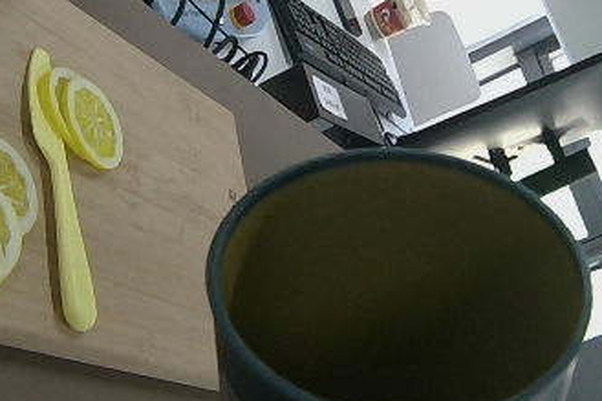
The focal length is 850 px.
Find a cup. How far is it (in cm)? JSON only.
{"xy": [401, 293], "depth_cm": 20.2}
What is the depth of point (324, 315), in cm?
20.3
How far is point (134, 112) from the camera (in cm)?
58.3
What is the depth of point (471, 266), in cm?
19.1
